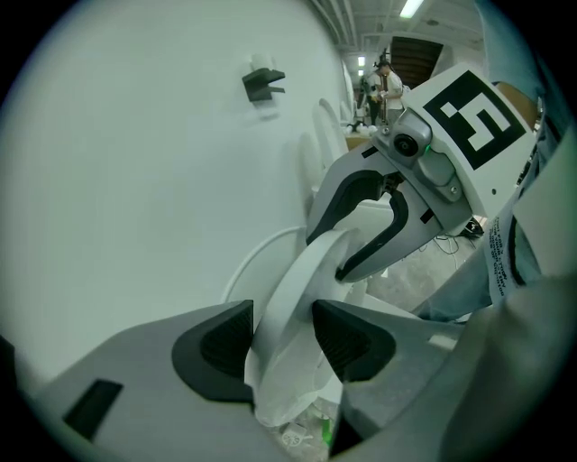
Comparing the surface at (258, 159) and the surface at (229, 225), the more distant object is the surface at (258, 159).
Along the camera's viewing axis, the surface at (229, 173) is 16.1 in out.
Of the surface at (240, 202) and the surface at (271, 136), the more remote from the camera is the surface at (271, 136).
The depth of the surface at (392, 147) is 3.1 in.
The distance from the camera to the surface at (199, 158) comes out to 12.3 in.
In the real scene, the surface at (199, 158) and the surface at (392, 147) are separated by 16.7 in, point to point.
